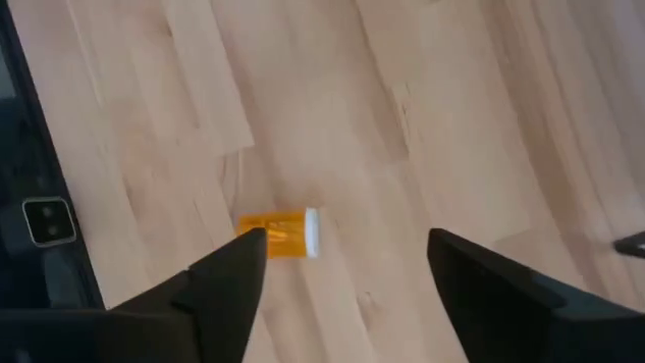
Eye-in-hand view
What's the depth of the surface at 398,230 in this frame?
Depth: 319mm.
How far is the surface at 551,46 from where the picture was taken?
Roughly 321mm from the viewpoint.
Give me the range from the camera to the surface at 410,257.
319mm.
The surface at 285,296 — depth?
318mm or so.
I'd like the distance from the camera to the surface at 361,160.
The camera is 321mm from the surface at 361,160.
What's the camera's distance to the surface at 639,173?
319mm or so.
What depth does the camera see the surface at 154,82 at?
Its depth is about 325mm.
